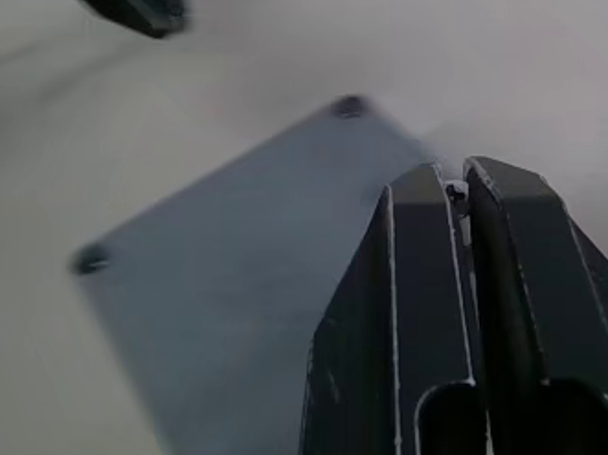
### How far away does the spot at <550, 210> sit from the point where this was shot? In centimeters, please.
7.4

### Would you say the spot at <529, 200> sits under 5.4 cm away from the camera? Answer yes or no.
No

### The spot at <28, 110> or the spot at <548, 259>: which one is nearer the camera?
spot at <548, 259>

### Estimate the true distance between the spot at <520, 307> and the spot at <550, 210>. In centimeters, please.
1.4

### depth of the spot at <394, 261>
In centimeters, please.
7.1

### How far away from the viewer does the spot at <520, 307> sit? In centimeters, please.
6.5

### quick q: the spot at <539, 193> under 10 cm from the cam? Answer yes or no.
Yes

